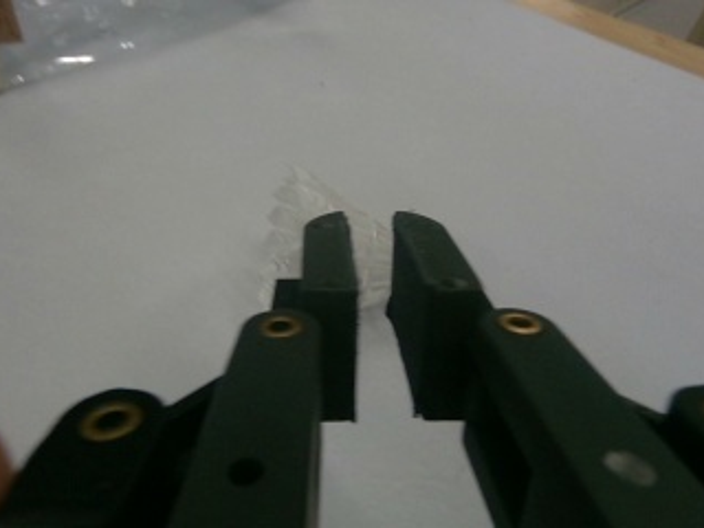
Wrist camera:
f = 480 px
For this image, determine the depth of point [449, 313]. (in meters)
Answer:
0.080 meters
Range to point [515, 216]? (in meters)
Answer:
0.234 meters
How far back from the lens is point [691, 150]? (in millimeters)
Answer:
273 millimeters
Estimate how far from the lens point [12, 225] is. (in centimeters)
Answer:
21.4 centimeters
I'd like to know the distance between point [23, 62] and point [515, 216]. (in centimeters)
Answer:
31.1 centimeters
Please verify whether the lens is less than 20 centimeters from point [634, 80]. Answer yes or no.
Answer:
No
